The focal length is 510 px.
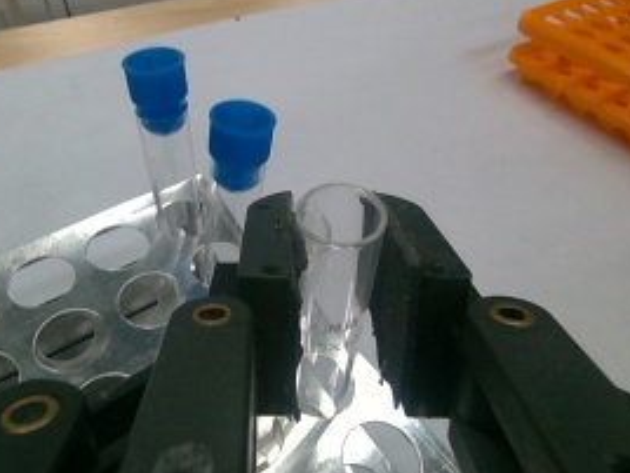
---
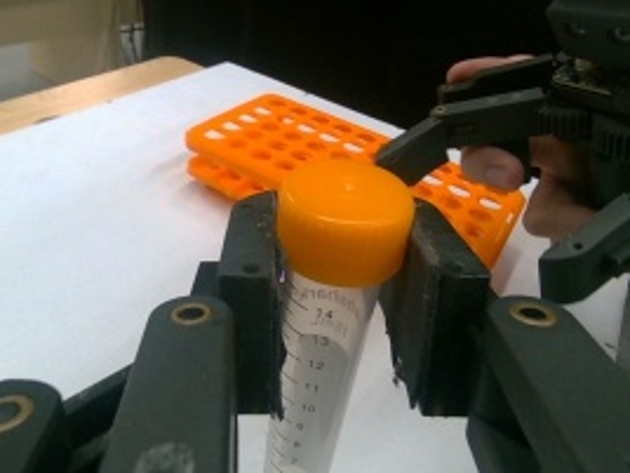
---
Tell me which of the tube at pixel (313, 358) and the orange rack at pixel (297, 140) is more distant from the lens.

the orange rack

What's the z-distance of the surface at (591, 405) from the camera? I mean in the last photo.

5.9 cm

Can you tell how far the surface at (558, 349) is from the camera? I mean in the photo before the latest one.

6.8 cm

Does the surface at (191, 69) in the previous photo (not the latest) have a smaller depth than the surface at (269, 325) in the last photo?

no

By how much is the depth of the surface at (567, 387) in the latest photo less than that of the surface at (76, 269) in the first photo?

8.3 cm

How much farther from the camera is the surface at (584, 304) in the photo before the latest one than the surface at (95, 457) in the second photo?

19.6 cm

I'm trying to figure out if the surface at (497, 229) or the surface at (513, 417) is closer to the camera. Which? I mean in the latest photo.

the surface at (513, 417)

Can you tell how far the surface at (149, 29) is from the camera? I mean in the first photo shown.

43.4 cm

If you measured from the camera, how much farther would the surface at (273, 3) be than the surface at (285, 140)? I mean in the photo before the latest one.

17.6 cm

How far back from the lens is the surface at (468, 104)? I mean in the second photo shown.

24.0 cm

